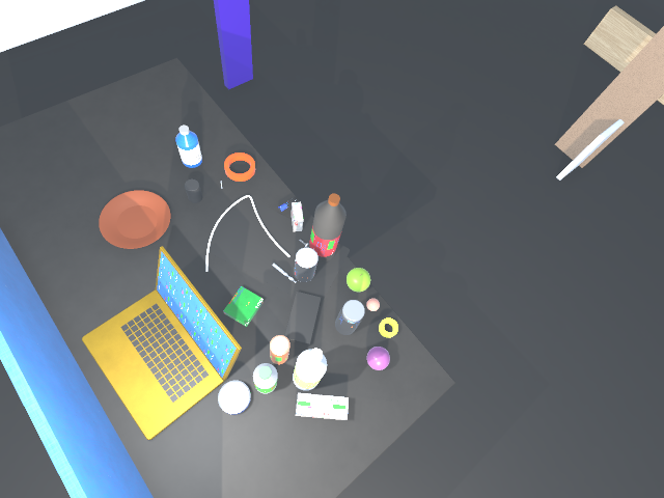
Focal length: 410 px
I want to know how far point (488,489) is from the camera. 174.7 centimetres
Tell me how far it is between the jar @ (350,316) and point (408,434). 96.6 centimetres
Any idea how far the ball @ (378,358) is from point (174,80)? 128.4 centimetres
